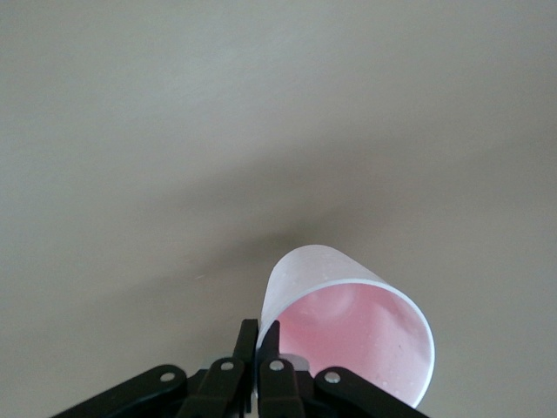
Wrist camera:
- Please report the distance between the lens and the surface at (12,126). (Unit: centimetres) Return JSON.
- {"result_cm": 30.7}
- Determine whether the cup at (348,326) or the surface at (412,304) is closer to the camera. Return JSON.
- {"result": "surface at (412,304)"}
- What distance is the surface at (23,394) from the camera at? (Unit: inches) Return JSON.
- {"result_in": 15.2}
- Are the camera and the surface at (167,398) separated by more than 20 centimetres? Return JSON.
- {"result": false}
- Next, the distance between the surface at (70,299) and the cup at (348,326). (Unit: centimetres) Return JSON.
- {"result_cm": 30.7}
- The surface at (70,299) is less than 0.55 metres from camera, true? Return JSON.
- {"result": true}
